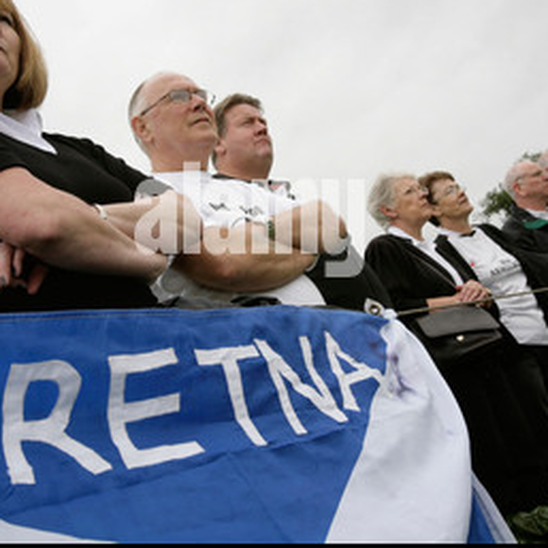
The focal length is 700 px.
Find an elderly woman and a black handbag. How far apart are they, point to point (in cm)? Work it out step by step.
Elderly woman: pixel (476, 372), depth ≈ 224.8 cm
Black handbag: pixel (457, 333), depth ≈ 221.9 cm
Difference across the image ≈ 14.4 cm
Depth difference = 224.8 - 221.9 = 2.9 cm
Total distance = √(difference across the image² + depth difference²) = √(14.4² + 2.9²) = 14.7 cm
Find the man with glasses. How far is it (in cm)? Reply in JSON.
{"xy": [227, 207], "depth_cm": 168.9}
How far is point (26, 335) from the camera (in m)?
1.038
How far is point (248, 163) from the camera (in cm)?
211.7
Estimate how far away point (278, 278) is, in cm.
151.5
